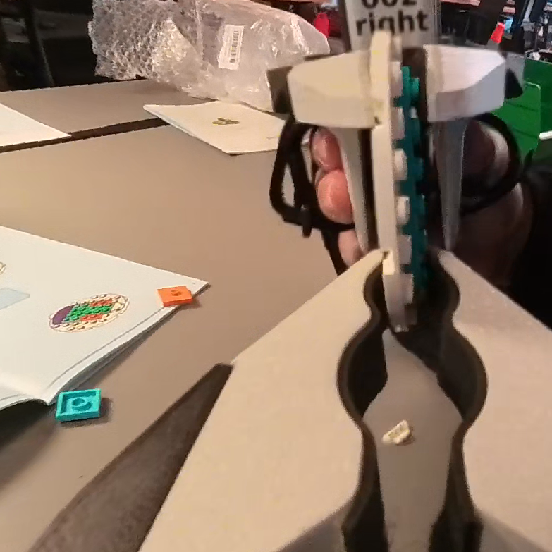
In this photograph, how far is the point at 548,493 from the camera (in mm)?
65

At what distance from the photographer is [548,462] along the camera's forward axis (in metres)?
0.07

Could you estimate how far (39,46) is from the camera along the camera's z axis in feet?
7.08

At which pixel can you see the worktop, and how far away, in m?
(153, 194), 0.500 m

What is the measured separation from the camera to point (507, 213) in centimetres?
24.5

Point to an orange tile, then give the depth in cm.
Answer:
(175,295), 35.4 cm

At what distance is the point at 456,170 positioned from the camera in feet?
0.52

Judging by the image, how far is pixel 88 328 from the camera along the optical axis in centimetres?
32.8

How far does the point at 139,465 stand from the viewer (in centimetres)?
8.3

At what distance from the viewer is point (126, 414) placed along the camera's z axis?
0.27m

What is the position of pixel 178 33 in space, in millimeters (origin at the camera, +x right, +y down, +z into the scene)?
(-105, -298, 782)
